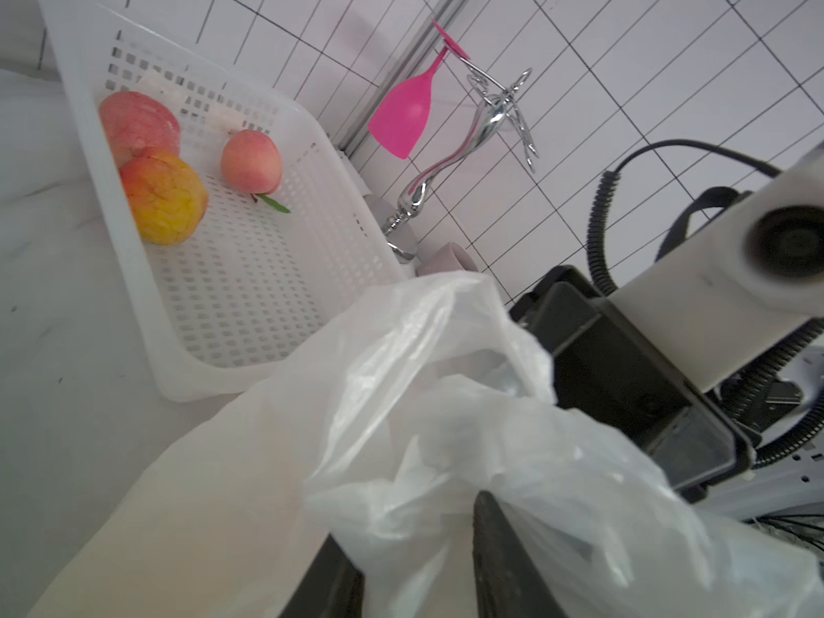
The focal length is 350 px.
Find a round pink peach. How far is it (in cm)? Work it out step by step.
Pixel: (251, 157)
Edge pixels: (221, 161), (281, 161)
Apparent size = 281 - 221 = 60 px
Physical size ~ 6.7 cm
Distance from the camera = focal length * physical size / apparent size = 350 * 6.7 / 60 = 39.1 cm
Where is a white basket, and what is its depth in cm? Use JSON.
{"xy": [234, 294], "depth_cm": 34.3}
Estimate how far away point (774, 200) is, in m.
0.10
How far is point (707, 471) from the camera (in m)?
0.12
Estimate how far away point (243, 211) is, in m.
0.42
